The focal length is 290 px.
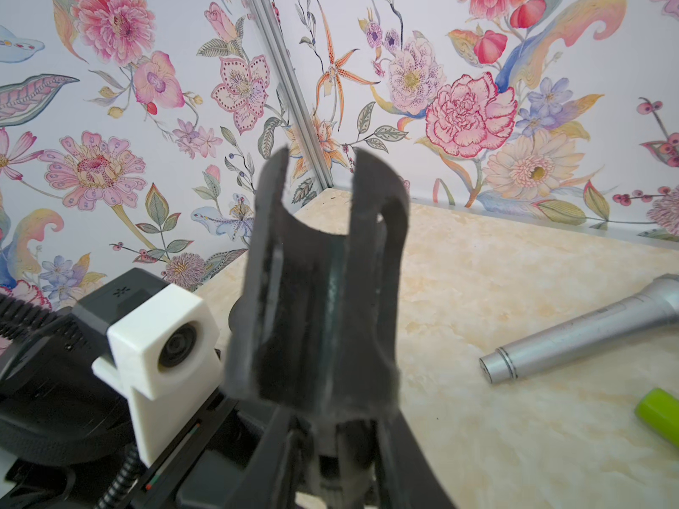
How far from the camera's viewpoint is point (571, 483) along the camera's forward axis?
0.245 metres

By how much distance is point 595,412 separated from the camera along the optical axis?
27.3cm

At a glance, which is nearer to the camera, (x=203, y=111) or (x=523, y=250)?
(x=523, y=250)

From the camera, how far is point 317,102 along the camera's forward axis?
707 mm

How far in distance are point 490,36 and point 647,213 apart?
31.1 cm

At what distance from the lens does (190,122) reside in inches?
24.28

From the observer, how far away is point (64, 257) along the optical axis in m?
0.542

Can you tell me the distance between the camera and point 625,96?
1.108 feet

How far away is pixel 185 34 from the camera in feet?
1.864

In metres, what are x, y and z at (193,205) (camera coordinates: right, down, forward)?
(-0.343, -0.110, 0.664)

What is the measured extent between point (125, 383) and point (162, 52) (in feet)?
2.201

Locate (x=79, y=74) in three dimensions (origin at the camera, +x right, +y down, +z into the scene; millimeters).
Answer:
(-462, -298, 490)

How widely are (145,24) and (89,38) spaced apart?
98mm

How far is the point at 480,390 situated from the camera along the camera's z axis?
0.317 m

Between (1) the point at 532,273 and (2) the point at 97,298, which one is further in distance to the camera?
(1) the point at 532,273

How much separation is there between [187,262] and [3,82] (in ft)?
1.335

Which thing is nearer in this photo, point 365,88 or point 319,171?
point 365,88
